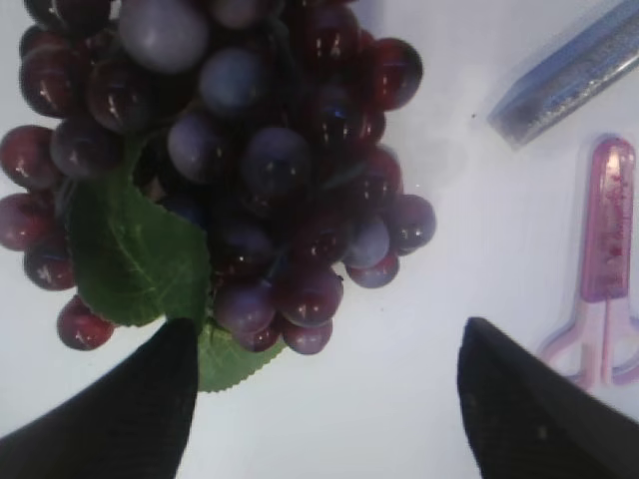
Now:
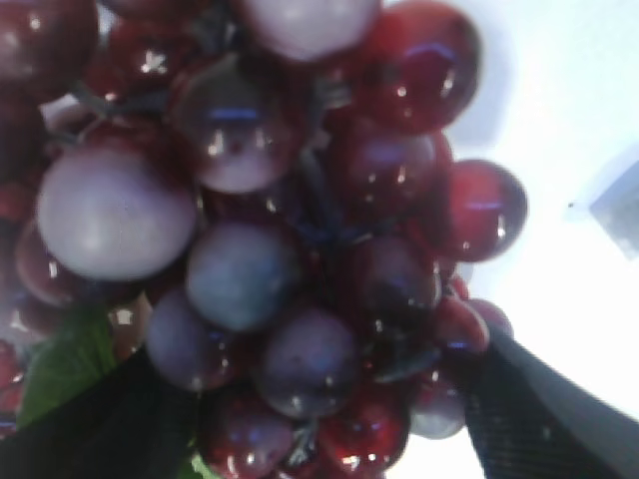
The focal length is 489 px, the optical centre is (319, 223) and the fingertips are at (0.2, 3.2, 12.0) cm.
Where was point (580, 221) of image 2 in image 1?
[481, 127]
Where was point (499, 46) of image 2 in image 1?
out of view
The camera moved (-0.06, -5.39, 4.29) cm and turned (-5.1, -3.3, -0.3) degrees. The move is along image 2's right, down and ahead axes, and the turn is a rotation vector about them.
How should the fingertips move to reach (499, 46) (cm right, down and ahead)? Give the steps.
Same point in image 1: out of view, so can't triangulate
Estimated depth: about 10.6 cm
Right of the camera = (x - centre x) * depth / focal length = (499 - 319) * 10.6 / 489 = 3.9 cm
Down from the camera = (y - centre y) * depth / focal length = (46 - 223) * 10.6 / 489 = -3.8 cm
From the fingertips = (right, down, depth) - fingertips = (3.9, -3.8, 10.6) - (0.2, 3.2, 12.0) = (3.7, -7.0, -1.4) cm
If I closed now, would that point be between the fingertips? no
